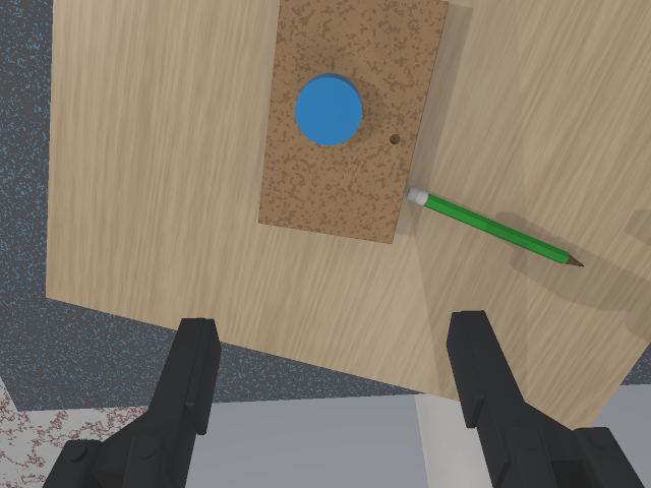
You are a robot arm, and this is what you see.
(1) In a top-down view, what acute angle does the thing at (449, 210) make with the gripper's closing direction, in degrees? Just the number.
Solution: 24
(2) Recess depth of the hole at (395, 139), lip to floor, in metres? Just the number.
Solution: 0.007
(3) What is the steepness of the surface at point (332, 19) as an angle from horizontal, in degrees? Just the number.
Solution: 0
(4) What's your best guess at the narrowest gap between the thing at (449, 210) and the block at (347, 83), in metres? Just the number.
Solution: 0.004
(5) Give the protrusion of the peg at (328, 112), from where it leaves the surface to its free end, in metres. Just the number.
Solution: 0.017
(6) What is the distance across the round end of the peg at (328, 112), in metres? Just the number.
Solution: 0.033
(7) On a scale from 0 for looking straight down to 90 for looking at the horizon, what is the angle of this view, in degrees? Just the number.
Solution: 26
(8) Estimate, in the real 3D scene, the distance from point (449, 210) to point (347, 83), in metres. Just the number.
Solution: 0.103
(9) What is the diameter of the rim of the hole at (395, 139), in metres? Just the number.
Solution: 0.006
